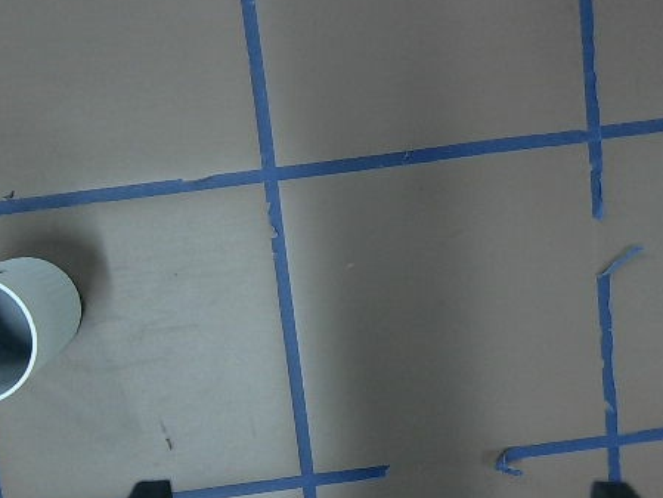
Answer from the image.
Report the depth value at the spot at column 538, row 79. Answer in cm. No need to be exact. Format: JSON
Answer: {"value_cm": 50}
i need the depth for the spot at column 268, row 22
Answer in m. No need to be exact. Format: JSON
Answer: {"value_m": 0.49}
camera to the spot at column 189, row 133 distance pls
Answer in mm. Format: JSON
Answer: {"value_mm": 496}
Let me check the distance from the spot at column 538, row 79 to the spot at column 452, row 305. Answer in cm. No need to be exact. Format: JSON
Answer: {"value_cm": 18}
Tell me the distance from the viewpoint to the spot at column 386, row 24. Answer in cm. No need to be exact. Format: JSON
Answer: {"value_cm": 49}
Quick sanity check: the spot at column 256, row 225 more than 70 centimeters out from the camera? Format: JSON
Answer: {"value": false}
